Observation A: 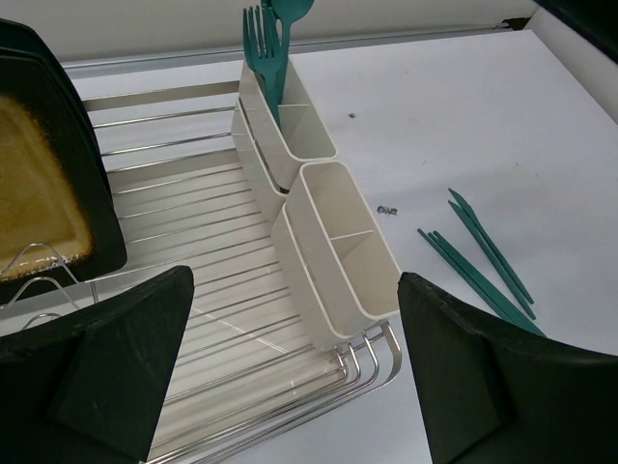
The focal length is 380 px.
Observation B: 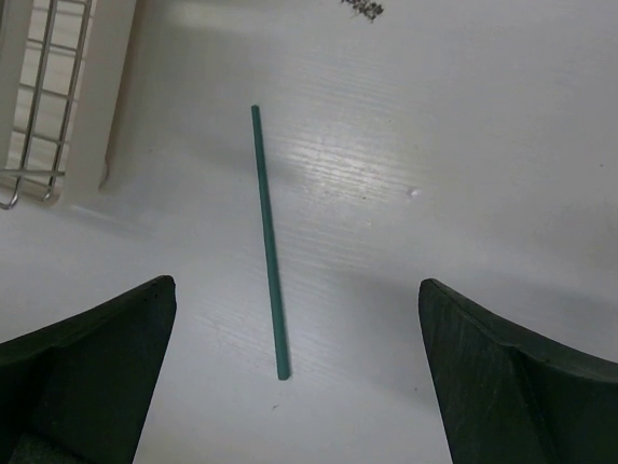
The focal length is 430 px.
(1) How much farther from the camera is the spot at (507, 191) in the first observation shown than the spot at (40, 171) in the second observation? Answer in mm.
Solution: 310 mm
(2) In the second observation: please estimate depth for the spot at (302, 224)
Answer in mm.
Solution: ~283 mm
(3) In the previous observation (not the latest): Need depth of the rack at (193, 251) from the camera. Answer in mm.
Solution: ~406 mm
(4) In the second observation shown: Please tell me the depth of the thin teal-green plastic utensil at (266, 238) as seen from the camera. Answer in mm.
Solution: ~290 mm
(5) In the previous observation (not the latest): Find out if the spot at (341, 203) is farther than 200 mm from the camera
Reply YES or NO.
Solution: YES
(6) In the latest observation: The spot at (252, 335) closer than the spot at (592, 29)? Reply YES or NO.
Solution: NO
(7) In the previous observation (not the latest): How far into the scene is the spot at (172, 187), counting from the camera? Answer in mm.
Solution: ~434 mm
